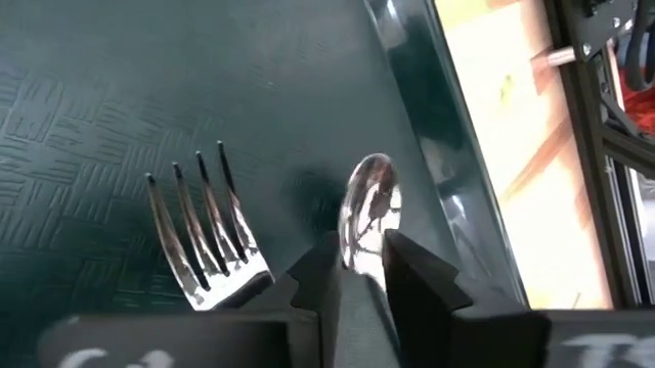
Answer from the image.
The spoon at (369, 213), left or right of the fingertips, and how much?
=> right: 4 millimeters
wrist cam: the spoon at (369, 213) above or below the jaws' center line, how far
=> up: 5 millimeters
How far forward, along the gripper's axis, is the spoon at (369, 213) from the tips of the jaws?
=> approx. 14 millimeters
